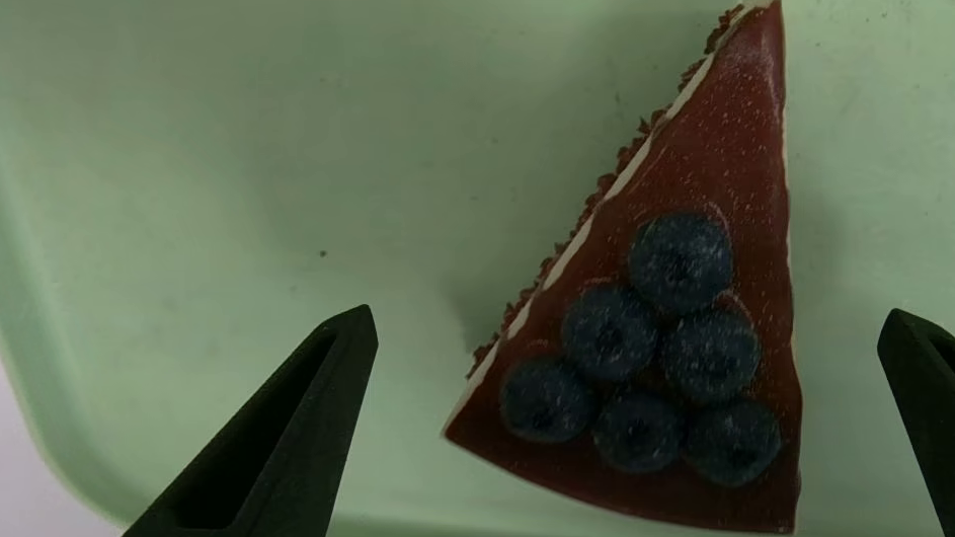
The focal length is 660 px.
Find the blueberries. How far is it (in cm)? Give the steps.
Pixel: (637, 431)
Edge pixels: (599, 421), (678, 445)
Apparent size = √((678 − 599)² + (445 − 421)²) = 83 px
Actual size ≈ 1.4 cm
Depth = focal length × actual size / apparent size = 660 × 1.4 / 83 = 11.1 cm
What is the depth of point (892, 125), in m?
0.130
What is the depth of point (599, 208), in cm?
10.5
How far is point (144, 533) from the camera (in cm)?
7.1
